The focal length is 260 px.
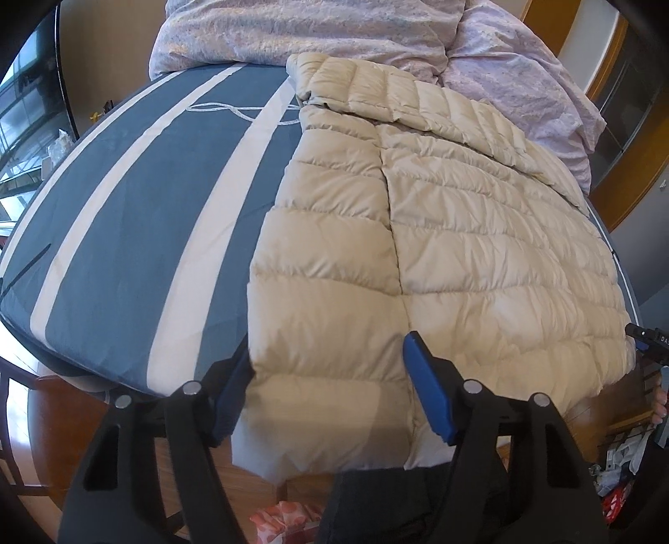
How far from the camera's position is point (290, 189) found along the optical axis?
0.524 feet

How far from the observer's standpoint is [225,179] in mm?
182

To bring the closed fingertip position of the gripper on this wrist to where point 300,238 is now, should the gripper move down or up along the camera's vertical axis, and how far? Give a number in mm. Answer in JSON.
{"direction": "up", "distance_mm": 54}

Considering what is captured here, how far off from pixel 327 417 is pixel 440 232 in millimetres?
133

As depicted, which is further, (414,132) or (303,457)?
(414,132)

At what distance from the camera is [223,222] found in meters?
0.161

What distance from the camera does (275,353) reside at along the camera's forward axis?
0.101 meters

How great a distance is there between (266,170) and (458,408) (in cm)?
20.3

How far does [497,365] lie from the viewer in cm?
11.6

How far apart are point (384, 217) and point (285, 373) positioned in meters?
0.112

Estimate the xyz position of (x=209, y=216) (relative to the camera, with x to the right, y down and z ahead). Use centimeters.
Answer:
(-8.6, -4.0, 16.2)

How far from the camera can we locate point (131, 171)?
0.564 feet

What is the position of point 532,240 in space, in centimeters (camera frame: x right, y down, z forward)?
(17.8, -3.0, 17.8)

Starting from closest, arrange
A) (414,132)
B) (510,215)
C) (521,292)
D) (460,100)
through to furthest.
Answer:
(521,292) → (510,215) → (414,132) → (460,100)

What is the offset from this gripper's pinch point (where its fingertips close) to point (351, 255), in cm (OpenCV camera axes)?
(1.0, -4.5, 0.6)

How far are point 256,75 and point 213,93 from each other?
10.4 cm

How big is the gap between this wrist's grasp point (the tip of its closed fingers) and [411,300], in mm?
49

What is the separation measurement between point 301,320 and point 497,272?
132 millimetres

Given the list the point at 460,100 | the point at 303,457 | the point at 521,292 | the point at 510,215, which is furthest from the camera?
the point at 460,100

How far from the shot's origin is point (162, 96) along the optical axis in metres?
0.262

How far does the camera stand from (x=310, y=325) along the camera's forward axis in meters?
0.111

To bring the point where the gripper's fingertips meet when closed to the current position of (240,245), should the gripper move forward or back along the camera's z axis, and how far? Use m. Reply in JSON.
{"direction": "forward", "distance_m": 0.024}

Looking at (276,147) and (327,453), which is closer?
(327,453)

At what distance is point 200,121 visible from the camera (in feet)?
0.738

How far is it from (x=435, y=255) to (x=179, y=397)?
5.97 inches

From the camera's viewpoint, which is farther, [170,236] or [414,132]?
[414,132]

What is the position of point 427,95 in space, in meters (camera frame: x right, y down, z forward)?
(0.127, -0.238, 0.266)
